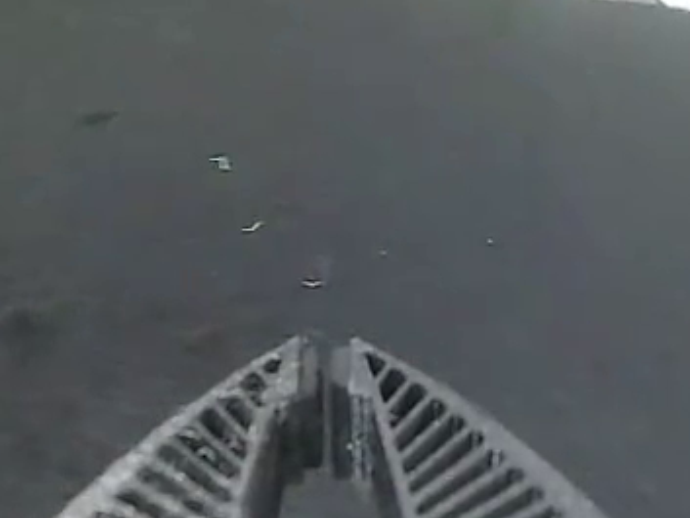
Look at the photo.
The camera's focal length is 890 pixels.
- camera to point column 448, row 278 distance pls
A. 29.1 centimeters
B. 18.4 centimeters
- A
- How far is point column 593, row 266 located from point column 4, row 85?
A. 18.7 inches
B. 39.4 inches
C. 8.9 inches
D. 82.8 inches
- C
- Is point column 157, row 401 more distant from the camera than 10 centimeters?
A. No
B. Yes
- B
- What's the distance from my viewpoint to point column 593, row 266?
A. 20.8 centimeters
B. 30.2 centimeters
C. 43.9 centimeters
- B
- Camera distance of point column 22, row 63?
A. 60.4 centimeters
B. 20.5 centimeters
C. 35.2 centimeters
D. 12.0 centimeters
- C
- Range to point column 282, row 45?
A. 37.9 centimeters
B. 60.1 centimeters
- A
